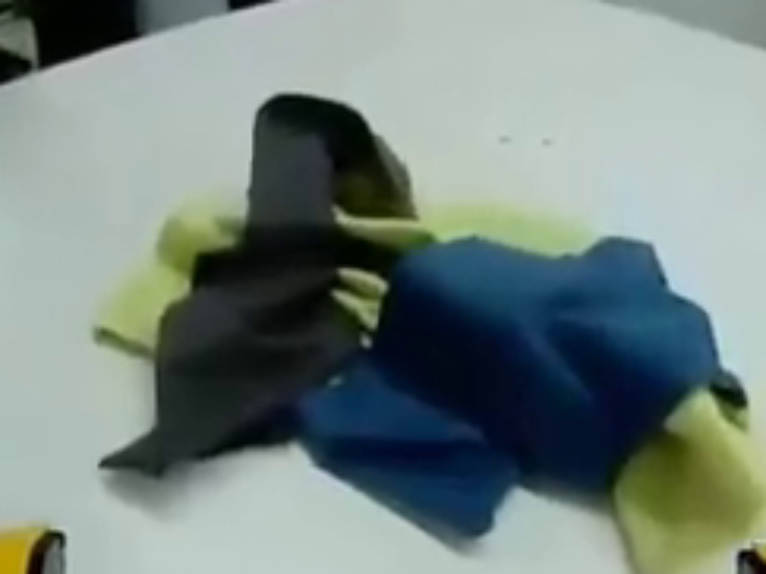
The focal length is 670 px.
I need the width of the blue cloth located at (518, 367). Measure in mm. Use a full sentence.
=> The width across the blue cloth located at (518, 367) works out to 126 millimeters.
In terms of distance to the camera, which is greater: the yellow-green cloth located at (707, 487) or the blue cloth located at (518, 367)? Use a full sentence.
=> Between the yellow-green cloth located at (707, 487) and the blue cloth located at (518, 367), the more distant from the lens is the blue cloth.
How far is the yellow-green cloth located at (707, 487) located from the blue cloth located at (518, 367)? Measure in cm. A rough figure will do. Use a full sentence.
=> The distance of the yellow-green cloth located at (707, 487) from the blue cloth located at (518, 367) is about 9 centimeters.
